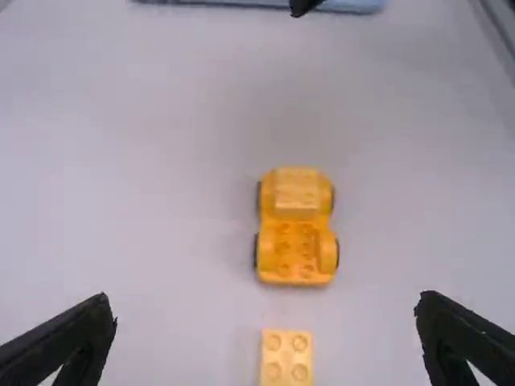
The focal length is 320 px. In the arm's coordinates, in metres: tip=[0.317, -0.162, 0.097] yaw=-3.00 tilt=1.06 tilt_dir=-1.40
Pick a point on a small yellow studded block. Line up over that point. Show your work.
Small yellow studded block: at (287, 352)
Going straight down, the gripper lands at: (278, 359)
Gap right in the picture ≈ 0.007 m
Gap up in the picture ≈ 0.003 m
Picture right, in the arm's axes = (cos(yaw), sin(yaw)) = (cos(-3.00), sin(-3.00)) = (-0.990, -0.141)
Picture up, in the arm's axes = (-sin(yaw), cos(yaw)) = (0.141, -0.990)
Move = gap right × picture right + gap up × picture up = 0.007 × (-0.990, -0.141) + 0.003 × (0.141, -0.990) = (-0.007, -0.004) m
New position = tip + move = (0.317, -0.162) + (-0.007, -0.004) = (0.310, -0.166) m
Distance to move = √((-0.007)² + (-0.004)²) = 0.008 m
Lined up already (within 0.02 m)? 0.008 < 0.02, so yes
